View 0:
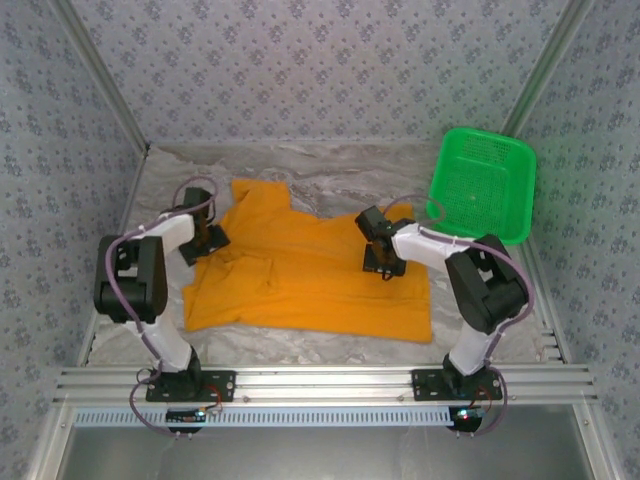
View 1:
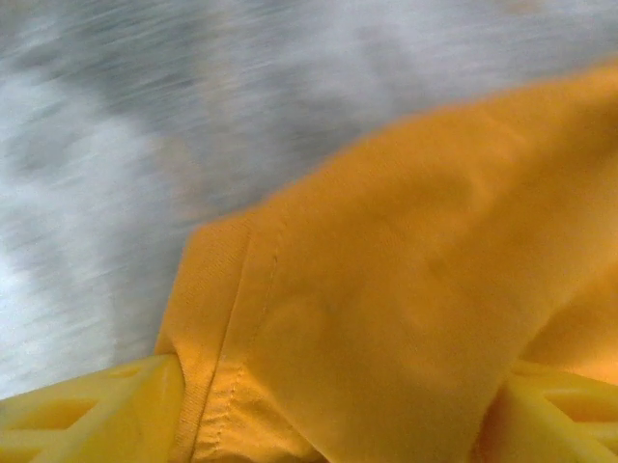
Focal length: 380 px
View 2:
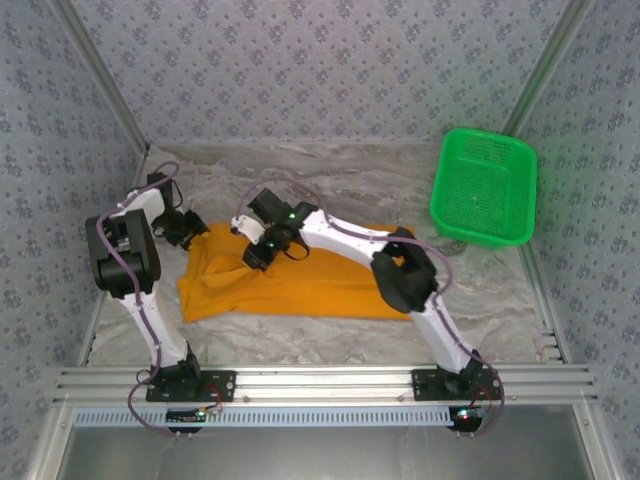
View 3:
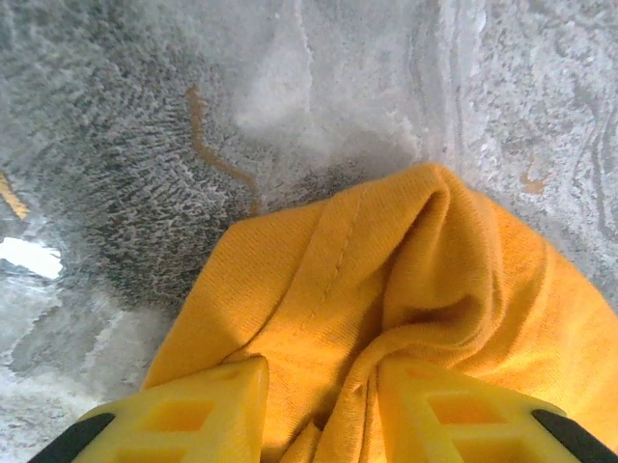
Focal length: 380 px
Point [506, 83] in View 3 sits 75 millimeters from the camera.
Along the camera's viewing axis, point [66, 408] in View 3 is 81 millimeters out.
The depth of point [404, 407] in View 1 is 79 millimeters.
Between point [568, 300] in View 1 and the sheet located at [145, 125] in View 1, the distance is 104 millimeters.
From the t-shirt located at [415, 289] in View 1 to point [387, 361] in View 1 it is 17 millimeters.
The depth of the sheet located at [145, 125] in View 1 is 84 millimeters.
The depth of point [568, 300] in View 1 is 87 millimeters.
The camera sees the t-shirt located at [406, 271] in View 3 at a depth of 76 millimeters.
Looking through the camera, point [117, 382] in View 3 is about 82 millimeters away.
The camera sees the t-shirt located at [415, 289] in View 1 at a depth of 86 millimeters.
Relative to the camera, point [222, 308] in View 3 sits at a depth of 72 millimeters.
